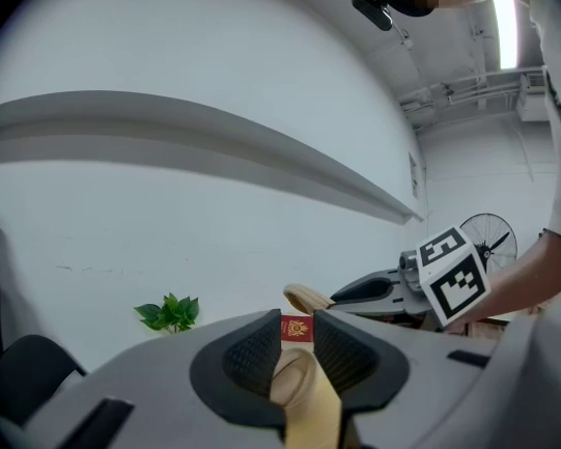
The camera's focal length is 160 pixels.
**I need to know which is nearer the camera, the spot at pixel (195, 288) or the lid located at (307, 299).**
lid located at (307, 299)

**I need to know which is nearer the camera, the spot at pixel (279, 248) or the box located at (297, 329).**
box located at (297, 329)

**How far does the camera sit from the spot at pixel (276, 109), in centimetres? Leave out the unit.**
51.7

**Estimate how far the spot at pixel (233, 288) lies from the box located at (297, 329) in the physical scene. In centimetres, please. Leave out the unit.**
29.0

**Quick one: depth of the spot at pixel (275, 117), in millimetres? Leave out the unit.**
513

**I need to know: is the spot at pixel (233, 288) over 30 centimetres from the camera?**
Yes.

